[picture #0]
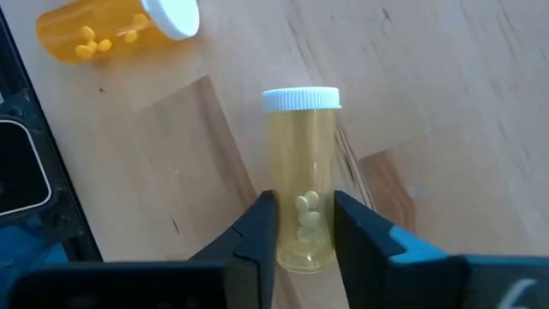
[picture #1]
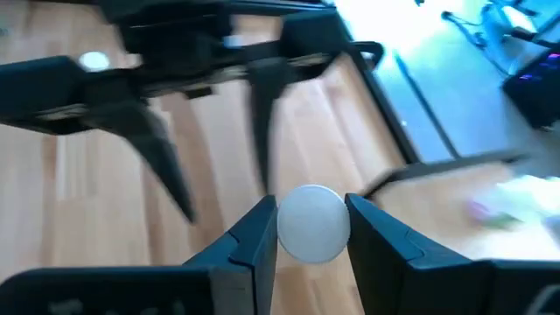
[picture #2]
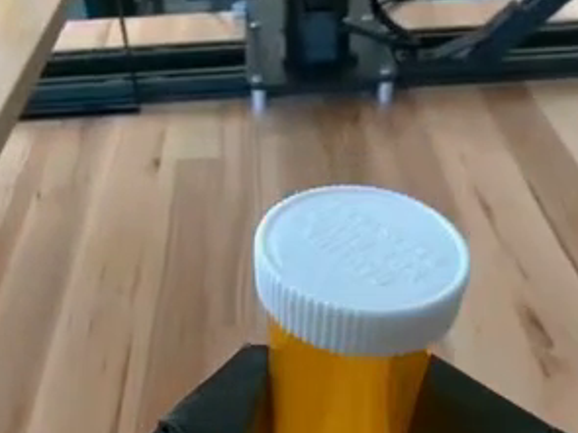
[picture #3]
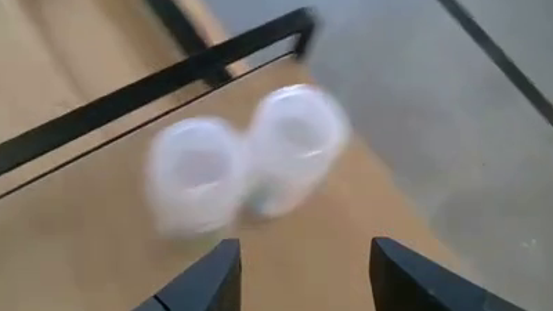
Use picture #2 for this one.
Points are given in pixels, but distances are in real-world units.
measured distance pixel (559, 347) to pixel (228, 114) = 32.3 cm
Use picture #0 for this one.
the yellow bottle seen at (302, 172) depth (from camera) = 9.4 cm
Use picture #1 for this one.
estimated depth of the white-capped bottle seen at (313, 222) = 9.5 cm
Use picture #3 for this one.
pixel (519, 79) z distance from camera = 165.8 cm
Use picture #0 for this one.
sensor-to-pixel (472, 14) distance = 8.7 cm
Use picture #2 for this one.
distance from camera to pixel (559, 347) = 33.9 cm
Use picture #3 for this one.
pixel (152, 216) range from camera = 19.3 cm
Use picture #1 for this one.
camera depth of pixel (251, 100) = 19.6 cm
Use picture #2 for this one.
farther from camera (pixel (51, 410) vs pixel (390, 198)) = Pixel (51, 410)
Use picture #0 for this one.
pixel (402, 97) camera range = 9.4 cm
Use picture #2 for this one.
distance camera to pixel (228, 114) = 54.2 cm
